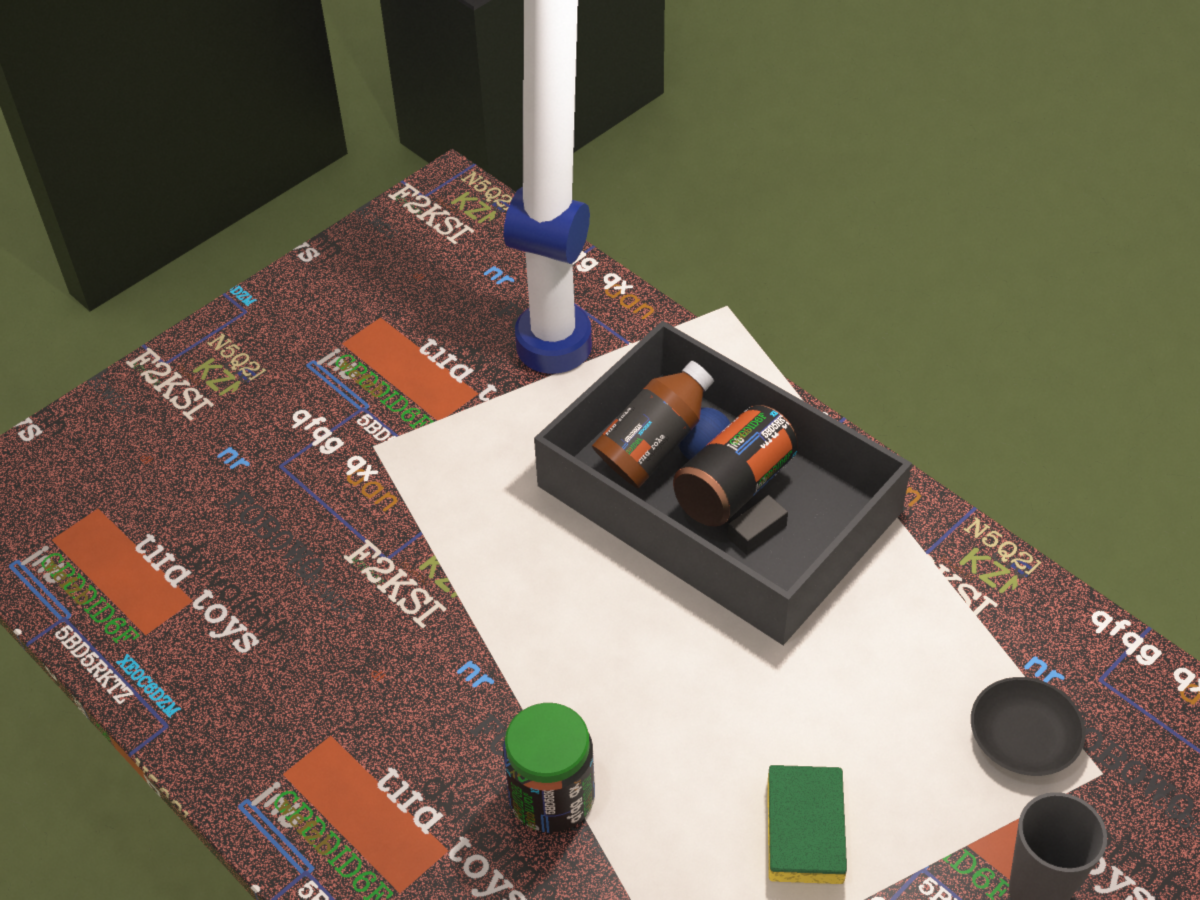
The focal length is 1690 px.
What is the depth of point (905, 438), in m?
2.794
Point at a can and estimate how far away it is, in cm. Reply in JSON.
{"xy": [735, 465], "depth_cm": 158.0}
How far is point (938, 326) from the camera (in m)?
2.954
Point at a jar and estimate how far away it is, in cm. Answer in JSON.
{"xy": [549, 767], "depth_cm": 136.9}
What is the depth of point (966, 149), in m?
3.251
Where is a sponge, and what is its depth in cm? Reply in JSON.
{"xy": [806, 824], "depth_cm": 141.4}
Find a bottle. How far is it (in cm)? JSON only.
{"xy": [654, 424], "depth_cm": 160.8}
